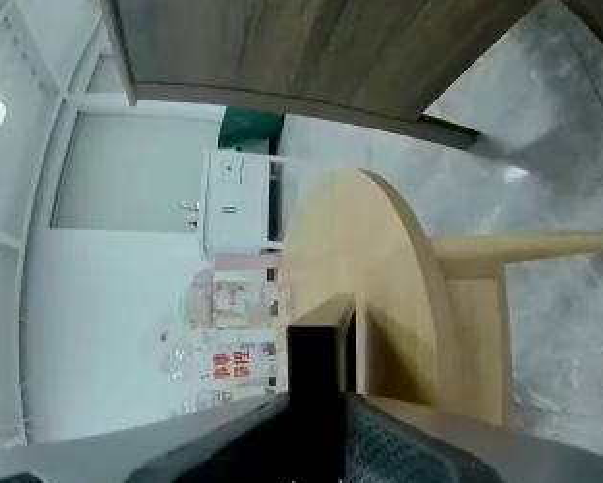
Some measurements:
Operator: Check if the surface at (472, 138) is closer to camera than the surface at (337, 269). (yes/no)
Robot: No
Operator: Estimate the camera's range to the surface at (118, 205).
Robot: Looking through the camera, the surface at (118, 205) is about 304 cm away.
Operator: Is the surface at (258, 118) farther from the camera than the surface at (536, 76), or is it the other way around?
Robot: Of the surface at (258, 118) and the surface at (536, 76), the one farther from the camera is the surface at (258, 118).
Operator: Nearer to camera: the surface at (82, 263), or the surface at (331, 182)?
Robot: For the surface at (82, 263) versus the surface at (331, 182), closer to the camera is the surface at (331, 182).
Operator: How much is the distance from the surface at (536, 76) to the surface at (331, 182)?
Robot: In the real scene, the surface at (536, 76) and the surface at (331, 182) are separated by 54 cm, point to point.
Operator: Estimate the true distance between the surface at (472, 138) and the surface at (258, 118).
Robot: The actual distance between the surface at (472, 138) and the surface at (258, 118) is close to 279 cm.
